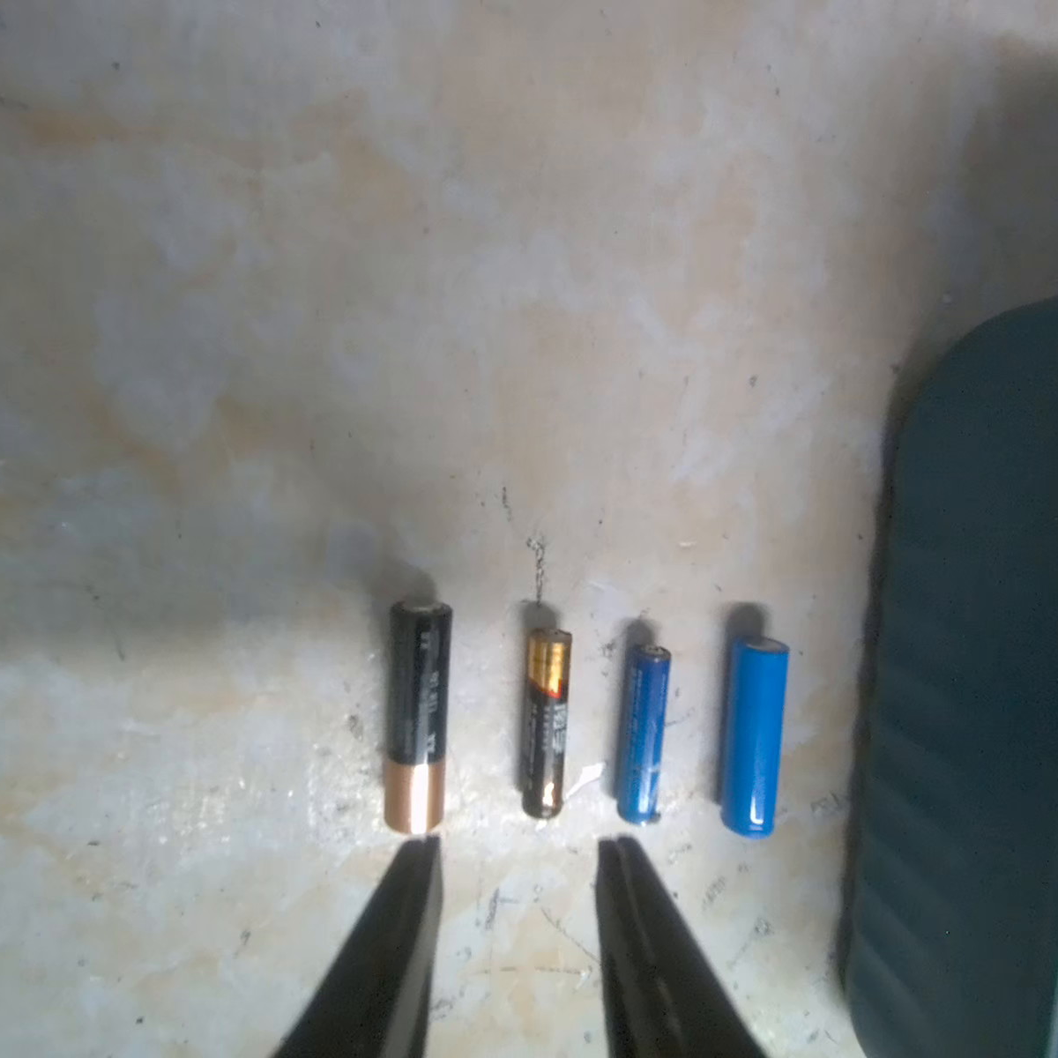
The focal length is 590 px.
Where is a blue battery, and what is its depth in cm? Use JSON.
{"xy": [758, 655], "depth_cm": 15.1}
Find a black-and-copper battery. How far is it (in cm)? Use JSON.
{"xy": [547, 644], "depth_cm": 13.9}
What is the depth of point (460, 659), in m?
0.143
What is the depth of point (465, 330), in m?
0.133
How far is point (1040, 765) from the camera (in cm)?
11.6
